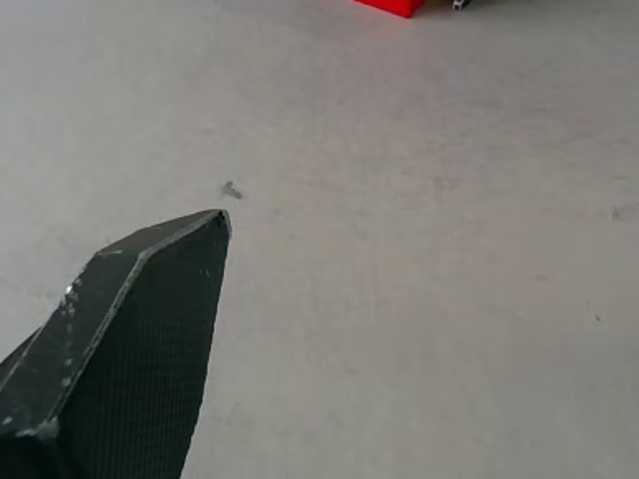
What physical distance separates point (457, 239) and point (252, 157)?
3.03 inches

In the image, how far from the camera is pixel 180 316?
0.085 meters

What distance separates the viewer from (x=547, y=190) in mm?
209

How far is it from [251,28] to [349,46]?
43mm

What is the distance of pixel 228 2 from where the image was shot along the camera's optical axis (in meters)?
0.284

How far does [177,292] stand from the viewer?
0.085 m

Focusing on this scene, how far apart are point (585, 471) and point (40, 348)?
0.444 feet

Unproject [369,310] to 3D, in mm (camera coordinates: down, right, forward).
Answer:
(20, 15, 189)

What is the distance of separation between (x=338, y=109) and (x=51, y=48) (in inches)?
4.83

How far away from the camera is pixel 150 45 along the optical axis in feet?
0.880

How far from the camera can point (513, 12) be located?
0.268 m

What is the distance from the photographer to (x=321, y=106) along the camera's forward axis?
0.792ft

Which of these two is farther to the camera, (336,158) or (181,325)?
(336,158)

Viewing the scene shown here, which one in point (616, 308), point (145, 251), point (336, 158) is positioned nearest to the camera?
point (145, 251)

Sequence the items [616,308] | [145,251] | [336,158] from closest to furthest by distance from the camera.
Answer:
1. [145,251]
2. [616,308]
3. [336,158]

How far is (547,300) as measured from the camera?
18.4 cm

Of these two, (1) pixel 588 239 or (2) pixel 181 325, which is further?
(1) pixel 588 239

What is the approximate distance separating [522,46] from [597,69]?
0.103 ft

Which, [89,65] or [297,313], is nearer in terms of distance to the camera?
[297,313]

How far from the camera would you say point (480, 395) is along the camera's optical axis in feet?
0.558

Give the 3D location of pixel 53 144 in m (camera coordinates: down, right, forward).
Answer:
(-0.034, -0.093, 0.238)

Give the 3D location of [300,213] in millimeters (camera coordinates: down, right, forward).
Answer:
(-9, -6, 212)

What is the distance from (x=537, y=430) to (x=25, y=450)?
133mm
